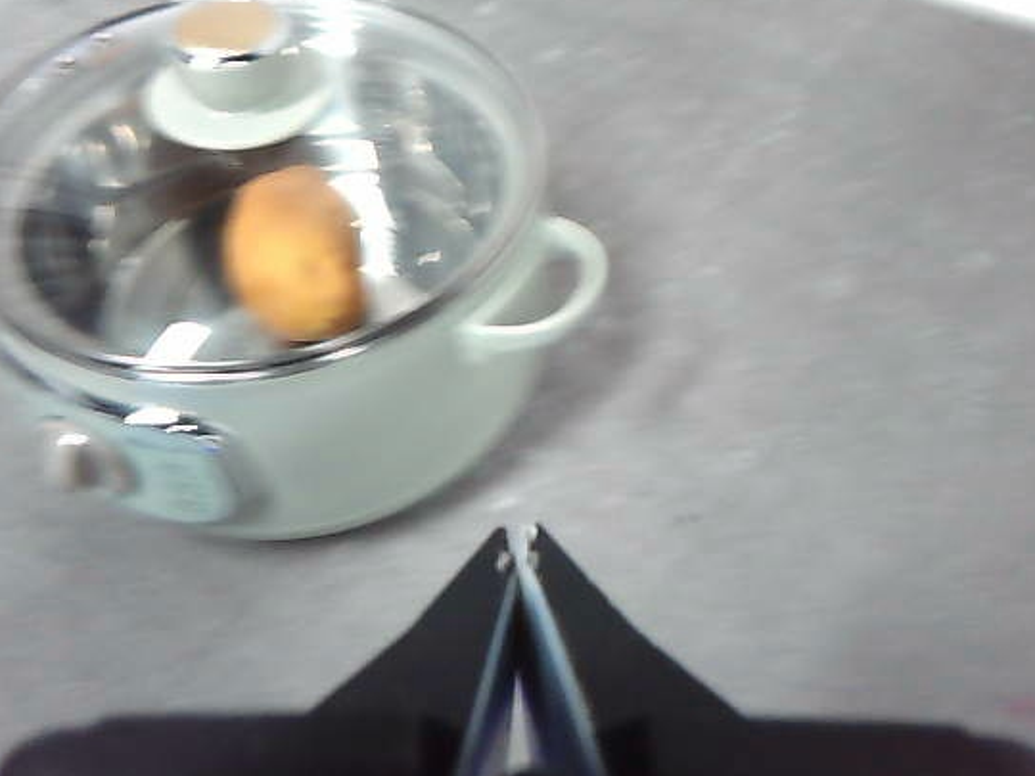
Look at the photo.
> Quick check: is the pot located at <332, 412> more than 50 cm wide?
[1] No [2] Yes
1
> To be placed on the pot located at <332, 412>, does the lid have to go down or up in the frame?
[1] up [2] down
2
> Picture-wise, does getting the orange-brown potato to the lid require moving it down or up?
[1] down [2] up
2
> Which way does the orange-brown potato need to move, left or right, to be horizontally centred in the photo?
[1] right [2] left
1
